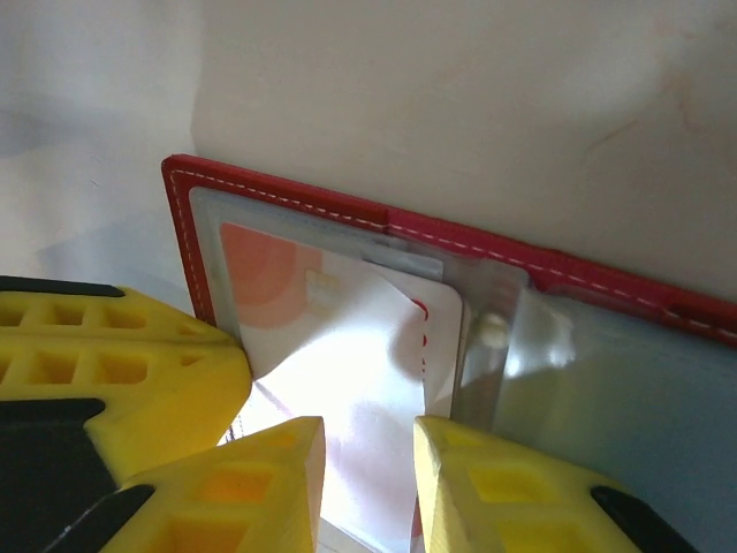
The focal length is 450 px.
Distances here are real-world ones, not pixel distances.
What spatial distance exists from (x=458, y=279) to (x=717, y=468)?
0.147 ft

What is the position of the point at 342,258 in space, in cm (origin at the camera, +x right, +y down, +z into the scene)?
(-0.4, -0.3, 8.6)

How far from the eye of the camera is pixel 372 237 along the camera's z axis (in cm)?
8.1

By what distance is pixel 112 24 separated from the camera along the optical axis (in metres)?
0.099

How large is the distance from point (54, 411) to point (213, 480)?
3.4cm

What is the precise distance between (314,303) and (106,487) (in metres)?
0.054

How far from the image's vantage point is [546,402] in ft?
0.242

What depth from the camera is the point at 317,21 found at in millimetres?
70

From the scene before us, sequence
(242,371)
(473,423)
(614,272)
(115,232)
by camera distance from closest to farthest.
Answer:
(614,272) → (473,423) → (242,371) → (115,232)

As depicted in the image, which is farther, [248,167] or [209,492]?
[248,167]

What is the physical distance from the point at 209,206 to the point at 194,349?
34 millimetres

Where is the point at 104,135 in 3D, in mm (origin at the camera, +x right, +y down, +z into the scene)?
(-71, -38, 122)

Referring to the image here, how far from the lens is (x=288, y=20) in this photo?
2.88 inches

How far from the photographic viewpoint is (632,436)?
2.66 inches

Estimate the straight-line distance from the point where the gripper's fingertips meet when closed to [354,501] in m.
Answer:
0.041

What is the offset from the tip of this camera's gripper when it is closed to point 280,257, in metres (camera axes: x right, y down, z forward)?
(-0.019, -0.038, 0.001)

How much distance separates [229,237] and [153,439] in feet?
0.146

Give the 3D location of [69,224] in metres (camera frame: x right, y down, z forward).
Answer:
(-0.108, -0.019, 0.164)

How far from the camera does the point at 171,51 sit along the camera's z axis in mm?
92

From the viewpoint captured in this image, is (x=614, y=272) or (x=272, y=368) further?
(x=272, y=368)

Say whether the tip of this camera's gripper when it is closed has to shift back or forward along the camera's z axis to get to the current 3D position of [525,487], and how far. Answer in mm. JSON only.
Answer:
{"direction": "back", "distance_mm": 23}

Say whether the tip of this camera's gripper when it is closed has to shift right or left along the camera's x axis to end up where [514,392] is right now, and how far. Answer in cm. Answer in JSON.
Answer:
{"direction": "right", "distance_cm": 2.4}

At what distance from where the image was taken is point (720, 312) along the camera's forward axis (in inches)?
2.20

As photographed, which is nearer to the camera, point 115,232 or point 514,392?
point 514,392

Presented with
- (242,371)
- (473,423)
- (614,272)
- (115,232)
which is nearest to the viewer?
(614,272)

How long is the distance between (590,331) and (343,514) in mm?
98

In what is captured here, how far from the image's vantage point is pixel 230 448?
0.075 m
